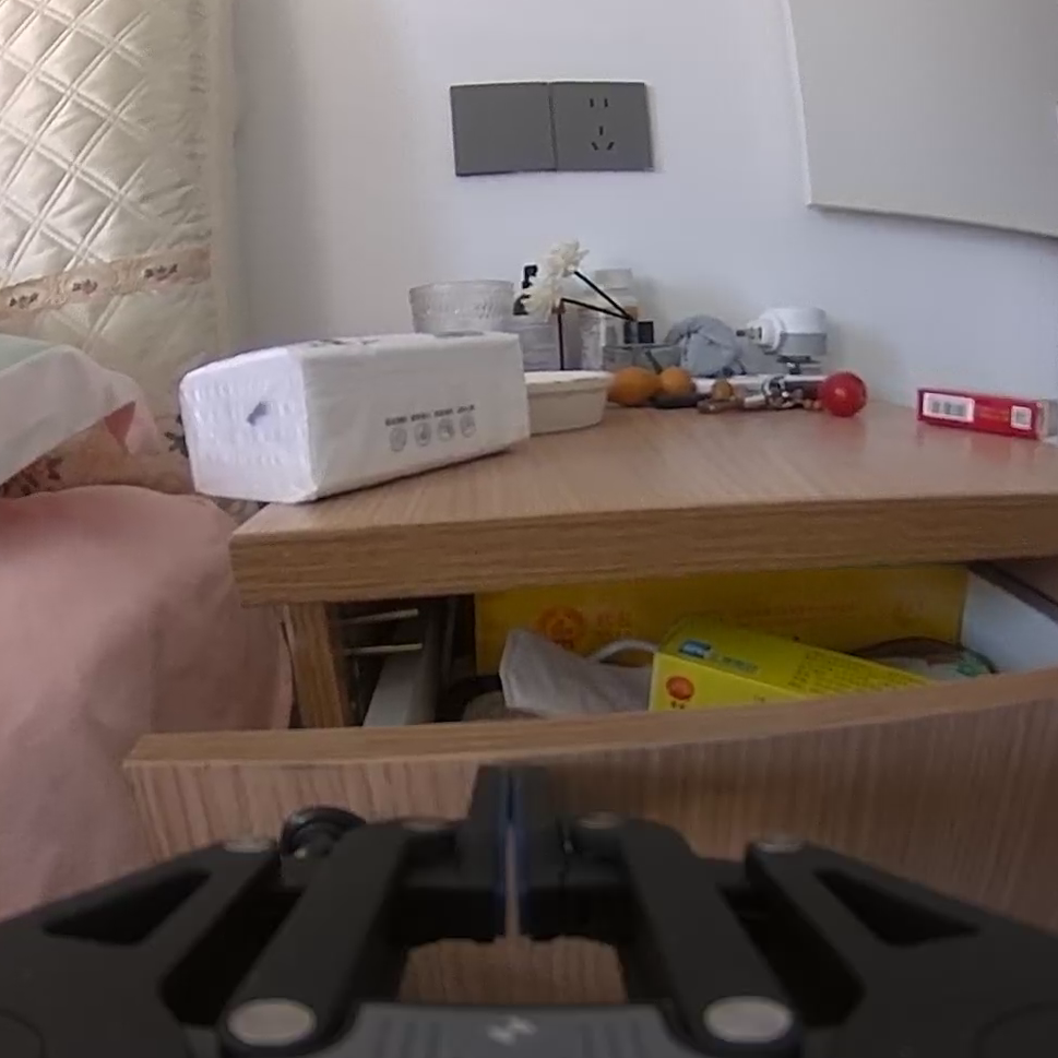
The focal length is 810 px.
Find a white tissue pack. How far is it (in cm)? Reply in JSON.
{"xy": [301, 418], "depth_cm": 27.7}
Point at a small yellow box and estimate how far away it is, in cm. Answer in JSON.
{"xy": [708, 664], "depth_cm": 29.6}
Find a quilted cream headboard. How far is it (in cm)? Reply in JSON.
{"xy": [52, 107], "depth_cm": 44.9}
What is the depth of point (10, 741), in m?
0.23
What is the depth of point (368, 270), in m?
0.64
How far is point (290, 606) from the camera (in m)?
0.28
